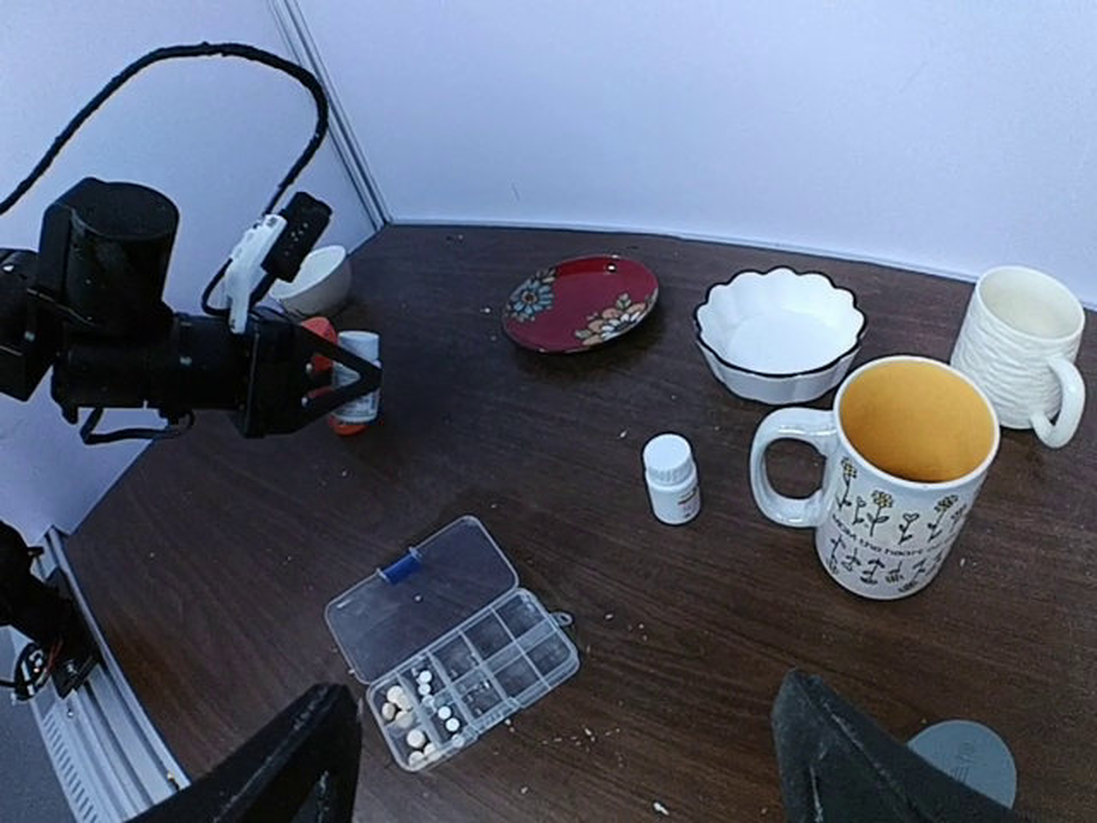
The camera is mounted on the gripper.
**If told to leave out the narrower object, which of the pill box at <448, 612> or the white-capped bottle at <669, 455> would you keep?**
The pill box.

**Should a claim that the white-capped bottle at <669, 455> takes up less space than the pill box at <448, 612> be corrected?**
No.

